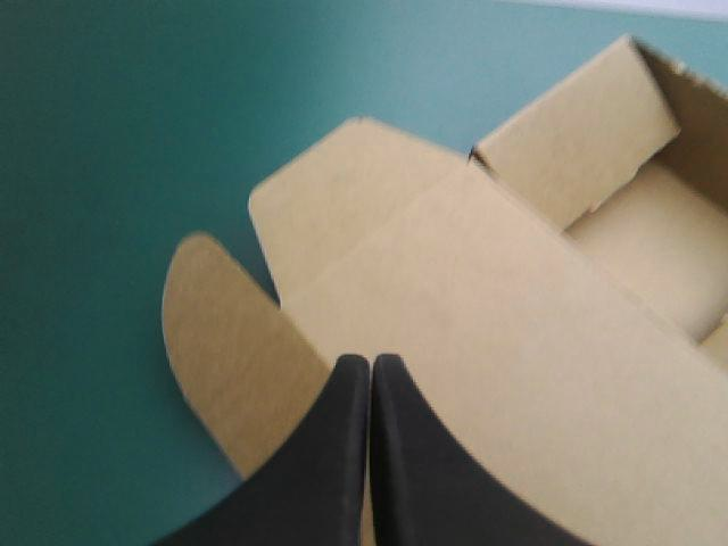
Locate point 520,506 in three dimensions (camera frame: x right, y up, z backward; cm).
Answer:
(1.9, -3.2, -6.9)

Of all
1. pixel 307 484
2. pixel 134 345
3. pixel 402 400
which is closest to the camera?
pixel 307 484

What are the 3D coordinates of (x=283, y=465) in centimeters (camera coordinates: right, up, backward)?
(-1.1, -3.0, -7.7)

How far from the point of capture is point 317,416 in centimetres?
9.1

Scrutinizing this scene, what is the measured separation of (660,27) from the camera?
564 millimetres

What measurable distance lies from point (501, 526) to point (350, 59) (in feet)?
1.80

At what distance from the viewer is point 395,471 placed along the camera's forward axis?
0.08 metres

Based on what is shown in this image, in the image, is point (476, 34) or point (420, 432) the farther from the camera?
point (476, 34)

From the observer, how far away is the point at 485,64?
21.79 inches

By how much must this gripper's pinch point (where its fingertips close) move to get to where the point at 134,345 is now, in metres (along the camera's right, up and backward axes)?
(-0.178, -0.044, -0.316)

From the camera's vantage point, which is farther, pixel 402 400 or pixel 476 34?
pixel 476 34

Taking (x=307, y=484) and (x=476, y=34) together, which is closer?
(x=307, y=484)

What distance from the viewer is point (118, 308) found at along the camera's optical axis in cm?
45.3

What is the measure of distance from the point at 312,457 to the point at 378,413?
21mm

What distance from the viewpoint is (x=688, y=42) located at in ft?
1.81

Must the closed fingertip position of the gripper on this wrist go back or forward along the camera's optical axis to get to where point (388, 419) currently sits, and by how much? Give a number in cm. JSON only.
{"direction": "back", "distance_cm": 3.1}

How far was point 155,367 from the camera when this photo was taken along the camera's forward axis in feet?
1.41

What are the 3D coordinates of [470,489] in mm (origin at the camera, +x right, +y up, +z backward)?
(14, -31, -72)

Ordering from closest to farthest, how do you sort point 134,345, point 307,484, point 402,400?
point 307,484 → point 402,400 → point 134,345

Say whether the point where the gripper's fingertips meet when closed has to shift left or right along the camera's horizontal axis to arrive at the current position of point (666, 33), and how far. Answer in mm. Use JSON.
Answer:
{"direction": "right", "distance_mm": 298}

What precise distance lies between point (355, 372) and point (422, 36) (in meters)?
0.53

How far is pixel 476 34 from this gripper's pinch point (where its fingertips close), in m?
0.53

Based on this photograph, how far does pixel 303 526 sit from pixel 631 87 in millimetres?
402

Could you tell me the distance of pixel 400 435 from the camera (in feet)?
0.28

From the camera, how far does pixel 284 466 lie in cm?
7.7
